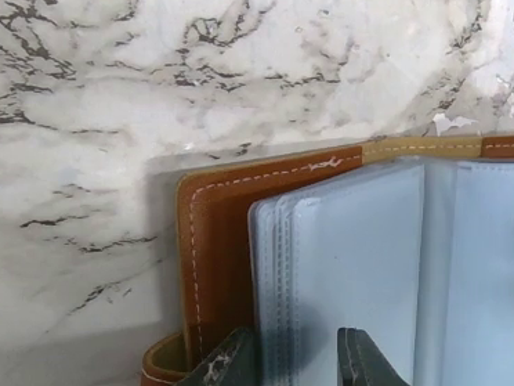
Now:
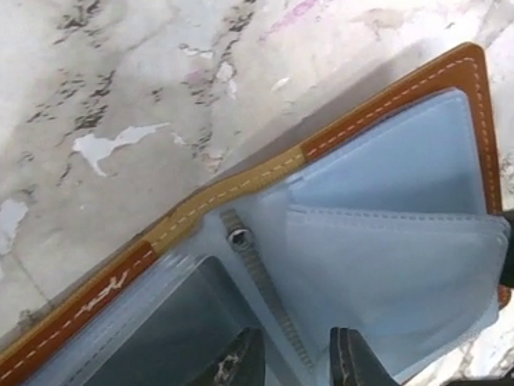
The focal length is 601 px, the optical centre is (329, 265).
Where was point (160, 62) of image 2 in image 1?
[485, 82]
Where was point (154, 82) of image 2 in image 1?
[479, 92]
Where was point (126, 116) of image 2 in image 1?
[461, 109]
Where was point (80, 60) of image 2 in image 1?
[453, 67]
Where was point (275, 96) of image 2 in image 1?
out of view
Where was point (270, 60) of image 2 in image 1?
out of view
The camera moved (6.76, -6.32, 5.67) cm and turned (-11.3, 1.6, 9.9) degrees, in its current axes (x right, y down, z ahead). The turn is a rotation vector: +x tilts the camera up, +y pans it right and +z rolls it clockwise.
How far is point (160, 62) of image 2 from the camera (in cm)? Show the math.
Same point in image 1: (485, 82)
Lens distortion: small
Without the rotation = (485, 82) rotated by (11.3, -1.6, -9.9) degrees = (433, -81)
Disparity in x = 433 - 160 = 273 px
Pixels from centre = 433 - 329 = 104 px
Depth = (focal length * move right - pixels from centre * move ahead) / disparity = (601 * 6.76 - 104 * 5.67) / 273 = (4062.76 - 589.68) / 273 = 3473.08 / 273 = 12.7 cm
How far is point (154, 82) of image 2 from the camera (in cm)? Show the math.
Same point in image 1: (479, 92)
Lens distortion: small
Without the rotation = (479, 92) rotated by (11.3, -1.6, -9.9) degrees = (428, -68)
Disparity in x = 428 - 154 = 274 px
Pixels from centre = 428 - 329 = 99 px
Depth = (focal length * move right - pixels from centre * move ahead) / disparity = (601 * 6.76 - 99 * 5.67) / 274 = (4062.76 - 561.33) / 274 = 3501.43 / 274 = 12.8 cm
